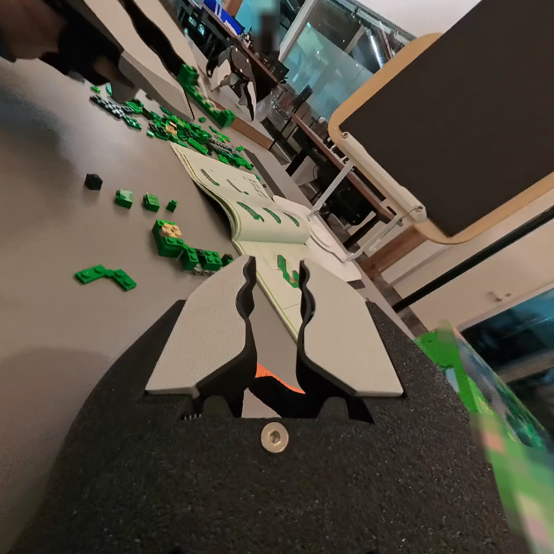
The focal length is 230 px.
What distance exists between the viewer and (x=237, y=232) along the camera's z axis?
0.274m

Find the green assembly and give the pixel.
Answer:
(204, 102)

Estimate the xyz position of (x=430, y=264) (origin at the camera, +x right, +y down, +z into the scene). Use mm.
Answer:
(2175, -178, 3297)

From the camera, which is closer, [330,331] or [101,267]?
[330,331]

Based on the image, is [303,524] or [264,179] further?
[264,179]

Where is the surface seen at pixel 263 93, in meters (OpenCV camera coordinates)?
(-0.171, -2.334, 2.963)

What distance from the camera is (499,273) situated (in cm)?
284.8

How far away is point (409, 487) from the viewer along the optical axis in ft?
0.141

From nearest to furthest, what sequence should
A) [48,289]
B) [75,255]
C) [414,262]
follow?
1. [48,289]
2. [75,255]
3. [414,262]

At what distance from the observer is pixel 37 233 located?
145 millimetres

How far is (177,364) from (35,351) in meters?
0.098

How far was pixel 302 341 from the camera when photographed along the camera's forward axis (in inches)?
3.00

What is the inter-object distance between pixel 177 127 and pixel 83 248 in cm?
30.2

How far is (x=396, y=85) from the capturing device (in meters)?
0.410

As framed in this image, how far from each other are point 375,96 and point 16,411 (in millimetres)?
580

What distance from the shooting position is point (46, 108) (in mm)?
219

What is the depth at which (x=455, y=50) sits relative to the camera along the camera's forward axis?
1.242ft

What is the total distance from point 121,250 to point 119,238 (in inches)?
0.50

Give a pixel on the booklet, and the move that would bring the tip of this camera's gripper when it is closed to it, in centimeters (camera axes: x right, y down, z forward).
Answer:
(248, 222), offset (-3.5, -5.8, 14.5)

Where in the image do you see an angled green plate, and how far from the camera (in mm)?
(91, 275), 146 mm
